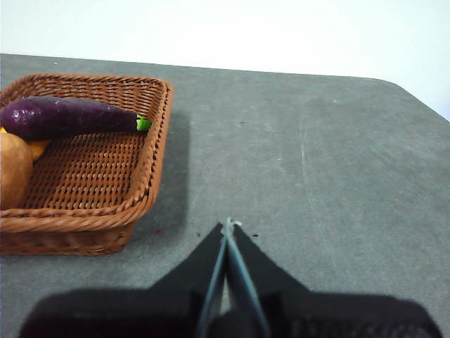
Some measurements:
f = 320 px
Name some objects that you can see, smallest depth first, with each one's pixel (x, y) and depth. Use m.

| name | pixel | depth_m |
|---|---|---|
| purple eggplant | [39, 117] | 0.285 |
| brown wicker basket | [86, 194] | 0.304 |

